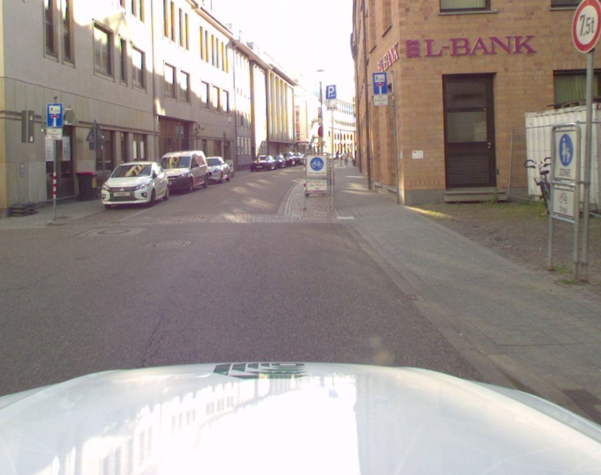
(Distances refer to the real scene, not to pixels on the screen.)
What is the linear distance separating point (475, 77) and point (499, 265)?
9598 millimetres

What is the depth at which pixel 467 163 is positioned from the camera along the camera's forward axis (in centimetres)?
1591

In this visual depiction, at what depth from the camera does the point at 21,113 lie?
618 inches

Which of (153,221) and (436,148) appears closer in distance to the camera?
(153,221)

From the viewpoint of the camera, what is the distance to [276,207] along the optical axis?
16.1 metres

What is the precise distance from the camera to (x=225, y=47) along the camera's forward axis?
45.7 metres

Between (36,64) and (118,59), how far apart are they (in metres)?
7.86

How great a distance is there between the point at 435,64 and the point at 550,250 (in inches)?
329

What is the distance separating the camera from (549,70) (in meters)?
15.3

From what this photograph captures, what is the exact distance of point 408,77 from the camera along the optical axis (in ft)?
50.1

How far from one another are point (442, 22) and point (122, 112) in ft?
51.0

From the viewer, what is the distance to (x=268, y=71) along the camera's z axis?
2540 inches

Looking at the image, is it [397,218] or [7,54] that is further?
[7,54]

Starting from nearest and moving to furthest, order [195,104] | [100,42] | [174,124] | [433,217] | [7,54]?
[433,217]
[7,54]
[100,42]
[174,124]
[195,104]

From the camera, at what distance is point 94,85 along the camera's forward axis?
69.6ft

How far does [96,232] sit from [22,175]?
20.7 feet

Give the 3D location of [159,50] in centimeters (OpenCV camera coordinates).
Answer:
(-809, -1052, 2995)

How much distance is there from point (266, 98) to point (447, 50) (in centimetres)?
5161

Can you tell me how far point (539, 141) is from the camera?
1453 cm

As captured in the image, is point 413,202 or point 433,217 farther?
point 413,202

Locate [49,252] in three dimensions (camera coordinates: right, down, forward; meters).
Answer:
(-4.16, 0.24, 8.99)

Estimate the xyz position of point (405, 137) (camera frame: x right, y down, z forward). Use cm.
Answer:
(285, -277, 1552)

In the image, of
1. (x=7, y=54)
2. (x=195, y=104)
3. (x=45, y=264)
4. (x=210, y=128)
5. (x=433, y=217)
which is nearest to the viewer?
(x=45, y=264)
